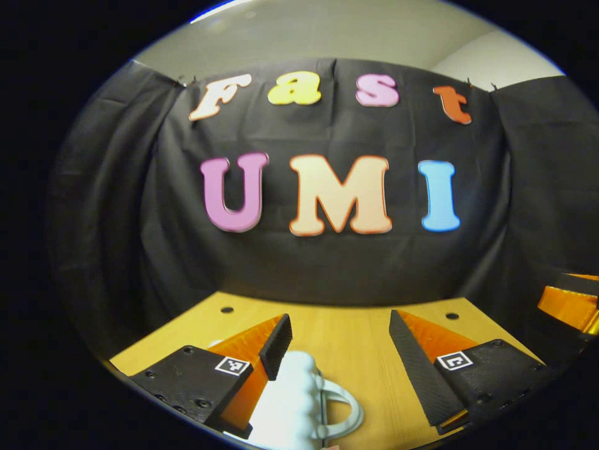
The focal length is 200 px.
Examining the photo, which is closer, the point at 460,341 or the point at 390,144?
the point at 460,341

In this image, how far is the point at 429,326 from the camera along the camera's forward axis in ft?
0.29

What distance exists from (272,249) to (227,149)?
468 millimetres

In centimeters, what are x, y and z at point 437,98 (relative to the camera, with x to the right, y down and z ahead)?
(53.7, -62.5, 52.2)

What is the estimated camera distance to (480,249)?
0.54m

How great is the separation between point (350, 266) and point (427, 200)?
0.39 m

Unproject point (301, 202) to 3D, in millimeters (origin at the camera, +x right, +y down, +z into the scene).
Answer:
(6, -84, 666)

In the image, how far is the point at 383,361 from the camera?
360mm

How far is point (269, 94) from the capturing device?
65.0 cm

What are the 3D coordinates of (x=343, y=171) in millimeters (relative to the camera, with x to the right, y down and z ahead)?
(141, -203, 630)

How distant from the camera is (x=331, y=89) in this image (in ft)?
1.96

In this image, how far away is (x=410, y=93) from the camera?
549mm

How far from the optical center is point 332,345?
1.517ft

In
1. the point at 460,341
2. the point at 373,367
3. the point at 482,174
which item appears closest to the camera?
the point at 460,341

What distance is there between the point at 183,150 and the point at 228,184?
1.099ft

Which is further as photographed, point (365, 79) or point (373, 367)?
point (365, 79)

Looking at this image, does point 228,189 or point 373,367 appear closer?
point 373,367

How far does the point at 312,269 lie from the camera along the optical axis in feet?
2.31

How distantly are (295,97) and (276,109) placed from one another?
9.9 centimetres

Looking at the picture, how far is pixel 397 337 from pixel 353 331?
1.682 ft

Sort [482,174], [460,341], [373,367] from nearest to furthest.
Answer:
1. [460,341]
2. [373,367]
3. [482,174]

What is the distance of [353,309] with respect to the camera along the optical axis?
0.66 metres

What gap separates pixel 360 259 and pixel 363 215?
17.4 centimetres
